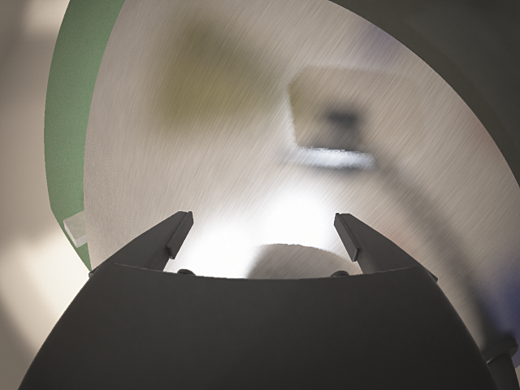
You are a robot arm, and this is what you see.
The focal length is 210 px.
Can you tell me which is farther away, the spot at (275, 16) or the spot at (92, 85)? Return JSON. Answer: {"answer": "spot at (92, 85)"}
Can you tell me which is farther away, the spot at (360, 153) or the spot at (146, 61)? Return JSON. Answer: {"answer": "spot at (146, 61)"}
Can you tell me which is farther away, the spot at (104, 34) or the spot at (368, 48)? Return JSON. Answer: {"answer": "spot at (104, 34)"}
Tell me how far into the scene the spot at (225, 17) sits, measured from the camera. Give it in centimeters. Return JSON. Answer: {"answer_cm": 13.5}
